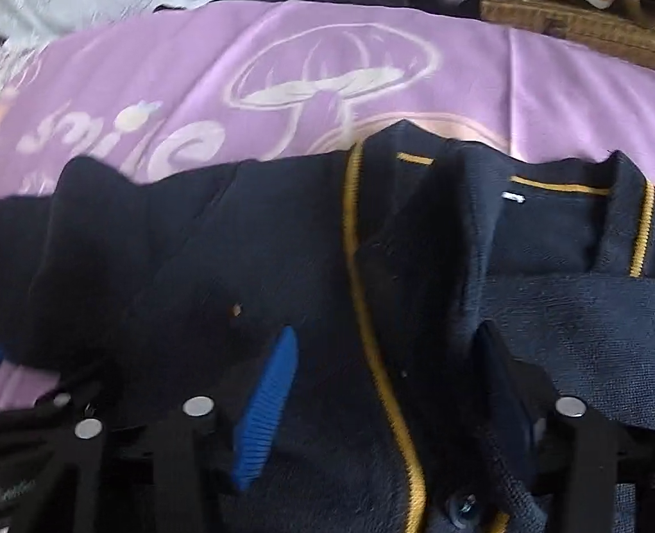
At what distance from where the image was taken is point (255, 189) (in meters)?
0.202

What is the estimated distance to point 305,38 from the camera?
11.66 inches

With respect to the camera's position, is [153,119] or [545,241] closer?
[545,241]

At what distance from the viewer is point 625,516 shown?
81 mm

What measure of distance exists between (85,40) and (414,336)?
586 mm

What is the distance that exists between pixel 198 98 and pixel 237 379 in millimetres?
253

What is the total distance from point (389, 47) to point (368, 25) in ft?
0.166

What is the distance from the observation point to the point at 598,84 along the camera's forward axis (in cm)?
19.1

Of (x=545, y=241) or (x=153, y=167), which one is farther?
(x=153, y=167)

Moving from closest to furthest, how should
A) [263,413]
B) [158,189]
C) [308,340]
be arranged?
[263,413] → [308,340] → [158,189]

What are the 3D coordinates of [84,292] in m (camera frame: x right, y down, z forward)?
(-0.122, 0.016, 0.170)

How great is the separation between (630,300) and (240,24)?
409mm

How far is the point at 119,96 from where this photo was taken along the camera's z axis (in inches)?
11.82

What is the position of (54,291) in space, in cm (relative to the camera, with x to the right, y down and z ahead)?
(-14.2, 1.6, 16.8)

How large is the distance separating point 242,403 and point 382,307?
0.079m

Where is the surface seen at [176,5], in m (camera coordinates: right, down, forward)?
(-0.257, -0.396, 0.488)

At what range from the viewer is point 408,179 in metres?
0.187

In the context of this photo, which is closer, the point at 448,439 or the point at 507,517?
the point at 507,517

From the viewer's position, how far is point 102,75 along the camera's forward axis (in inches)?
12.85

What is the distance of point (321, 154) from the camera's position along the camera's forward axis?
0.694 feet

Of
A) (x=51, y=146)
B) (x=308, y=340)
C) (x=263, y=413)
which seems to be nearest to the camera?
(x=263, y=413)

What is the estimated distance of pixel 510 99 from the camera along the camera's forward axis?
0.674 ft

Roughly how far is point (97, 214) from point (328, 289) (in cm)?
13.8
